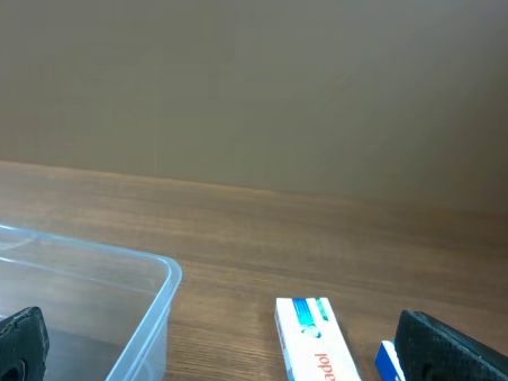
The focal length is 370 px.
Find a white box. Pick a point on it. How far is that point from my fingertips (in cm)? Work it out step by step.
Where the fingertips would meet: at (230, 327), depth ≈ 9.5 cm
White box: at (323, 374), depth ≈ 27.8 cm
Forward = object depth - fingertip depth = 27.8 - 9.5 = 18.3 cm
Right of the fingertips ≈ 7.0 cm
Down from the fingertips ≈ 10.5 cm
Straight-line distance = √(forward² + right² + down²) = √(18.3² + 7.0² + 10.5²) = 22.2 cm
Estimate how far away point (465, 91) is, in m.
0.529
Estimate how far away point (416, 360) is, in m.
0.088
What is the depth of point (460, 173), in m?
0.583
